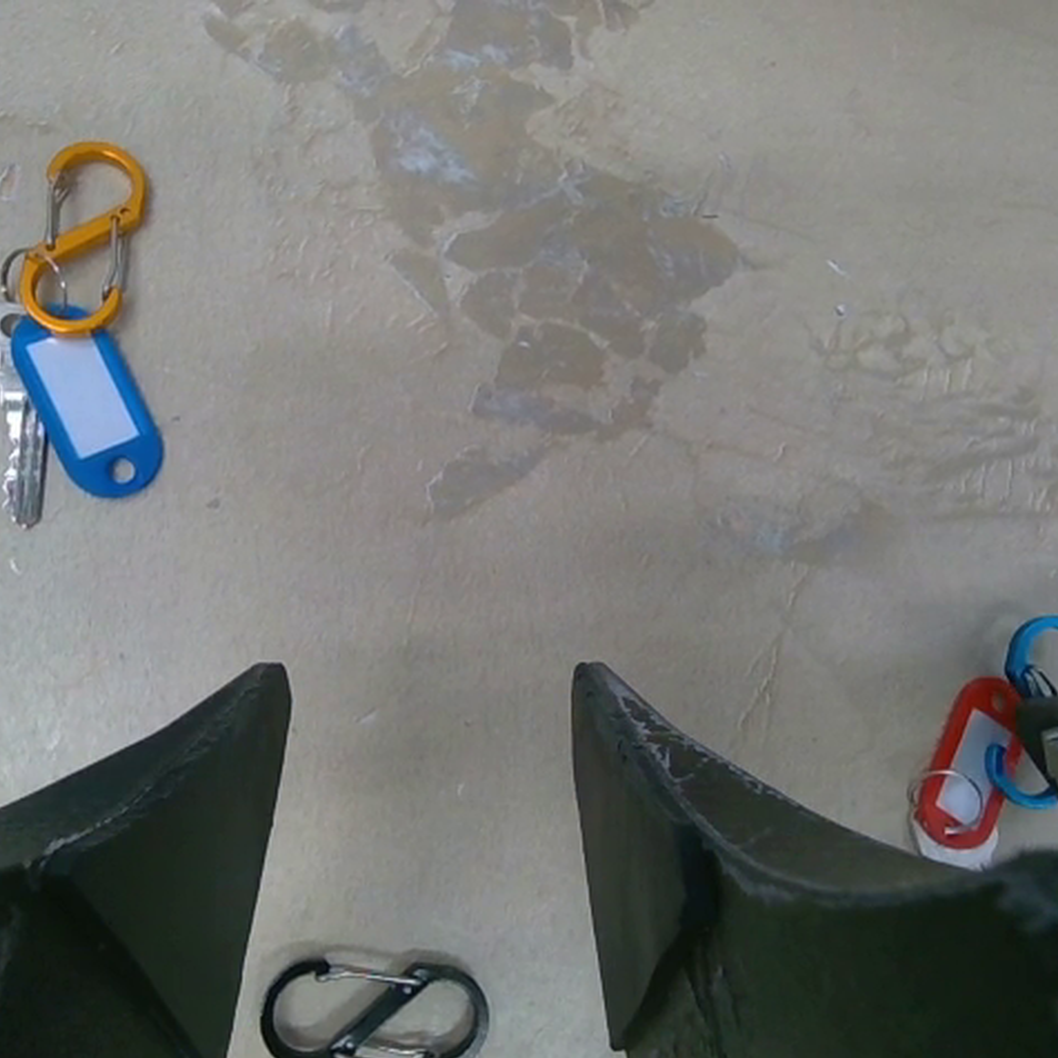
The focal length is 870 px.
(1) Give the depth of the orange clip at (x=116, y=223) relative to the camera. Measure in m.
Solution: 0.208
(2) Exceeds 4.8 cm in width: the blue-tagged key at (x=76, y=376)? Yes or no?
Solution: no
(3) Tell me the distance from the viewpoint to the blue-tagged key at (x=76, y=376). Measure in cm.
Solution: 20.2
